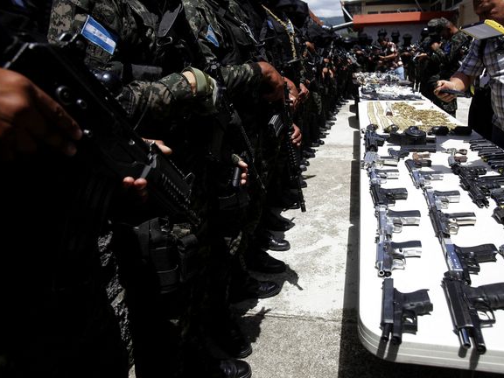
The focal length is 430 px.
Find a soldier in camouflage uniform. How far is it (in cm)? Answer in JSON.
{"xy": [451, 54], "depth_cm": 423.1}
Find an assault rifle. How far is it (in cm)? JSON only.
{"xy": [292, 150], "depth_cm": 238.6}
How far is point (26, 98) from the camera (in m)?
0.725
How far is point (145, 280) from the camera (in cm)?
121.4
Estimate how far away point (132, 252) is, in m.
1.192
